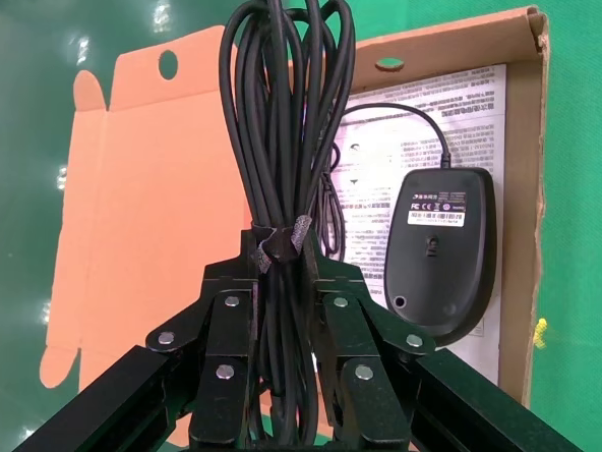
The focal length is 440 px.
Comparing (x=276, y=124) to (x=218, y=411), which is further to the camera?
(x=276, y=124)

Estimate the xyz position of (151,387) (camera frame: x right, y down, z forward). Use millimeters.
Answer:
(-33, 35, 93)

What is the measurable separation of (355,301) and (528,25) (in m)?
0.182

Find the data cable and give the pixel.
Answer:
[290,121]

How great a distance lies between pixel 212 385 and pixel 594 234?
0.740 ft

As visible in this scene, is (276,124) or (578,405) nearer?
(276,124)

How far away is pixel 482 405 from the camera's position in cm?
9.2

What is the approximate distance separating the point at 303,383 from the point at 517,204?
170mm

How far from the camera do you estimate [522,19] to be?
0.222m

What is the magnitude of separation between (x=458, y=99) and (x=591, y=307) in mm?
135

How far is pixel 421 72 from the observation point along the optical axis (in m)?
0.282

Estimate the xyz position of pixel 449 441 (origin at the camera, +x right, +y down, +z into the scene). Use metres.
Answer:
(0.032, 0.047, 0.098)

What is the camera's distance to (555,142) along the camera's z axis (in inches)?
9.90

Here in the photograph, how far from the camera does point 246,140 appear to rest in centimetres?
14.6

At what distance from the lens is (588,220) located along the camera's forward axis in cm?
24.1

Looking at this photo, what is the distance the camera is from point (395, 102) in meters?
0.298

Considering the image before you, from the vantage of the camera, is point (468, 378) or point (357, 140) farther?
point (357, 140)

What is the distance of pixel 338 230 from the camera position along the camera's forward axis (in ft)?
1.009
